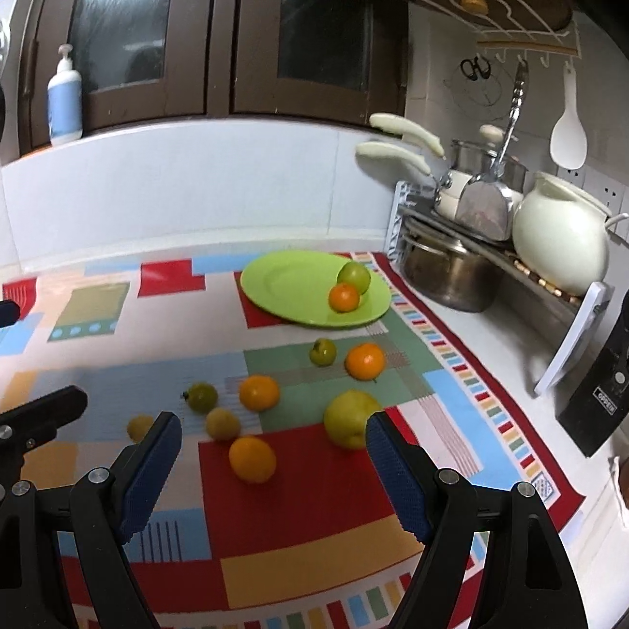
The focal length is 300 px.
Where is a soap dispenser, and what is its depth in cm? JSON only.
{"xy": [66, 127], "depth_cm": 30.3}
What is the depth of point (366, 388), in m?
0.290
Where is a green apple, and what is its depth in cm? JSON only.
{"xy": [348, 411], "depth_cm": 21.7}
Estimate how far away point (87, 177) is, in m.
0.361
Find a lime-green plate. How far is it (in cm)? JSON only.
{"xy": [289, 285], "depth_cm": 44.5}
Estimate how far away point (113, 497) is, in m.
0.064
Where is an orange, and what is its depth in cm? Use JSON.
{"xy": [364, 363], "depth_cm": 28.2}
